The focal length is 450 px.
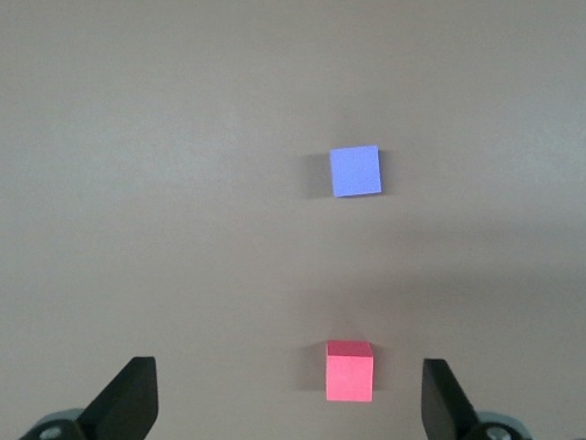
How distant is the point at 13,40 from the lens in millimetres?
640

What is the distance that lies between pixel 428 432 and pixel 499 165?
21.72 inches

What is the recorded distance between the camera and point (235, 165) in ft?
2.10

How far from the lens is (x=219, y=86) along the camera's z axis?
0.63m

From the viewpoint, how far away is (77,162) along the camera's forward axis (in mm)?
650

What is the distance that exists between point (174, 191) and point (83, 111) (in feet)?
0.56

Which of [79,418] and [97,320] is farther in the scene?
[97,320]

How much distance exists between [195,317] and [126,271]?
4.69 inches

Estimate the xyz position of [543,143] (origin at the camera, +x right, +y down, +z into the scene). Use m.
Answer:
(0.355, -0.108, 0.615)

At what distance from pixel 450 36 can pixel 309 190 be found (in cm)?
29.0

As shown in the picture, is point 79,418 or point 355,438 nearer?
point 79,418

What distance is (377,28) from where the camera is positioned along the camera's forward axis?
0.61 m

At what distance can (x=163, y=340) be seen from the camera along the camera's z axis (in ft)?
2.19

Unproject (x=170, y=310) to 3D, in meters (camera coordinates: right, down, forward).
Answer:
(-0.176, 0.130, 0.662)

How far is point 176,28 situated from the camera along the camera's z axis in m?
0.63

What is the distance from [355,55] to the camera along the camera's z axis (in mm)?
618
